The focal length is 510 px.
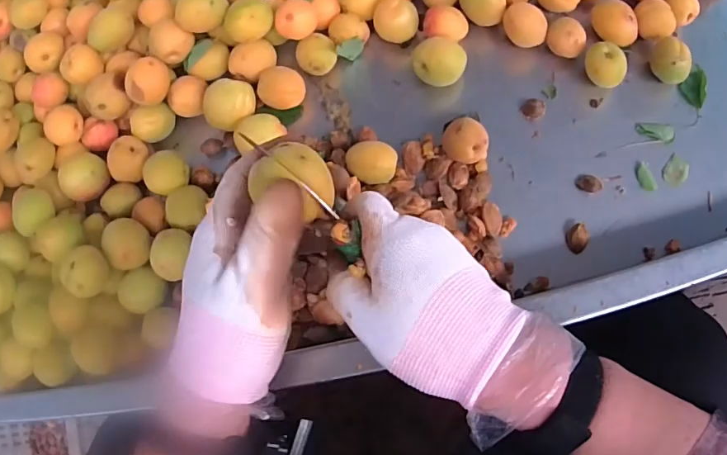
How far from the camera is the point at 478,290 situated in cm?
25.1

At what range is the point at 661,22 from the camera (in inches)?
15.76

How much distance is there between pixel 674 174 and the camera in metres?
0.40

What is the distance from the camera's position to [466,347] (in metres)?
0.24

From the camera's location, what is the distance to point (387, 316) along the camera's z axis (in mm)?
245

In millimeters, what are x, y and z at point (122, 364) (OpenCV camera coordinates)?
(-199, 113, 378)

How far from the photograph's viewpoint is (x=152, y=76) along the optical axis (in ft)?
1.33

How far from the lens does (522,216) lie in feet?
1.33

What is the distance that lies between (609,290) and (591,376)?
112 mm

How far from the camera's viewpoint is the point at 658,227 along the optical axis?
0.39 metres

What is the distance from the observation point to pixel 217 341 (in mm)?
241

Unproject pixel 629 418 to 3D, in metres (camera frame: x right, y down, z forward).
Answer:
(0.142, 0.096, 0.227)

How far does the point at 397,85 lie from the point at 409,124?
0.04 meters

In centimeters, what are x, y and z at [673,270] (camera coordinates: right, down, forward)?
(23.7, 2.9, 33.5)

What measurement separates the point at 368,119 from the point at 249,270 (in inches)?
9.32
